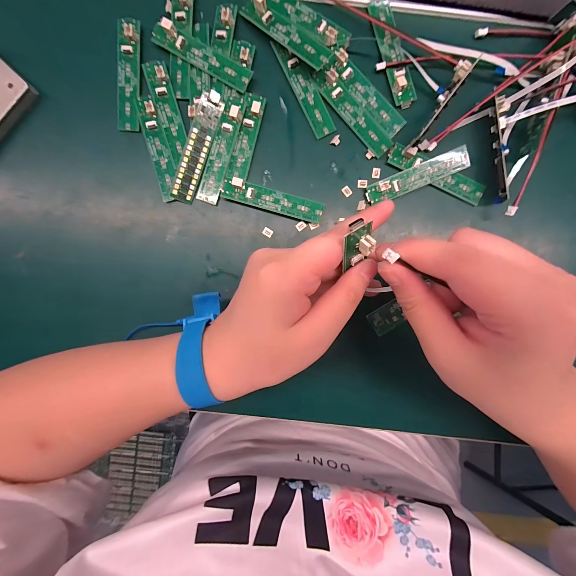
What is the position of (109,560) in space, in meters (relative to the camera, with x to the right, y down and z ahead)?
(-0.092, 0.140, 0.135)

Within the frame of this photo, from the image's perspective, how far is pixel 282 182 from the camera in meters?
0.22

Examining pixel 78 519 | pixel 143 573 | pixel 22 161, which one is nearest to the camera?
pixel 143 573

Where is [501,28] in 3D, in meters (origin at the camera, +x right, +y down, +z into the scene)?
(0.174, -0.211, 0.214)

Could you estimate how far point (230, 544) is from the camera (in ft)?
0.48

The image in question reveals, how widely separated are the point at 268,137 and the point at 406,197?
12.5cm

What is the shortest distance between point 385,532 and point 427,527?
25 millimetres

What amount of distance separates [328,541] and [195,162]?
0.28m

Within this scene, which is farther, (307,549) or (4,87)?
(4,87)

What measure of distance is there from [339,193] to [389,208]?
8.4 cm

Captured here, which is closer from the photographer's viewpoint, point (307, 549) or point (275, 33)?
point (307, 549)

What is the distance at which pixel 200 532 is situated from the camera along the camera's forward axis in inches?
5.78

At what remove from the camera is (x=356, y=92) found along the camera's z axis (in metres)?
0.21

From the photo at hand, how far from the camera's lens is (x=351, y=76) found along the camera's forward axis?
210 mm

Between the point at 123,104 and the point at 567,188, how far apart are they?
1.242ft

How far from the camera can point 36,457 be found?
0.531ft

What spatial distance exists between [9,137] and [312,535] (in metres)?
0.36

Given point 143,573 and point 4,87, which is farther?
point 4,87

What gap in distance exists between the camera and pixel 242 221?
8.78 inches

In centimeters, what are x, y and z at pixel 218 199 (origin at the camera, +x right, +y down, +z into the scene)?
(-5.8, -7.4, 22.0)

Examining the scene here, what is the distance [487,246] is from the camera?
0.12 metres

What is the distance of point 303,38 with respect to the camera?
199 millimetres

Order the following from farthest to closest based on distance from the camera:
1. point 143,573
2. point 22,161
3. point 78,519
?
point 22,161
point 78,519
point 143,573
